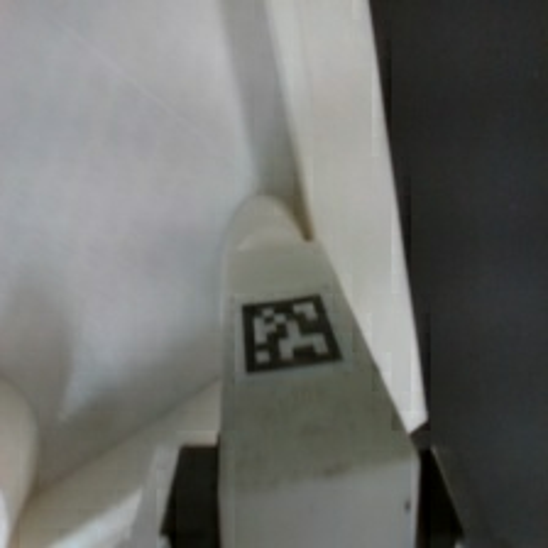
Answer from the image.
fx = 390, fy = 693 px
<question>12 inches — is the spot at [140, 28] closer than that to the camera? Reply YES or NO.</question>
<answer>YES</answer>
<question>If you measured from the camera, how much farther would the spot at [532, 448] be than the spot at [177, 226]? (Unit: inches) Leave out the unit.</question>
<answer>1.7</answer>
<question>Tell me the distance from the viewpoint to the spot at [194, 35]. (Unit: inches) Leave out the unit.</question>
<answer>5.3</answer>
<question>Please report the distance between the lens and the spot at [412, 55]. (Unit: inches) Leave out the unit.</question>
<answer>5.8</answer>
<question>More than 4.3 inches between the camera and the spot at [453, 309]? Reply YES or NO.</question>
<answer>YES</answer>
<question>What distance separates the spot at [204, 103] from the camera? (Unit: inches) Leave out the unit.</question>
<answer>5.5</answer>
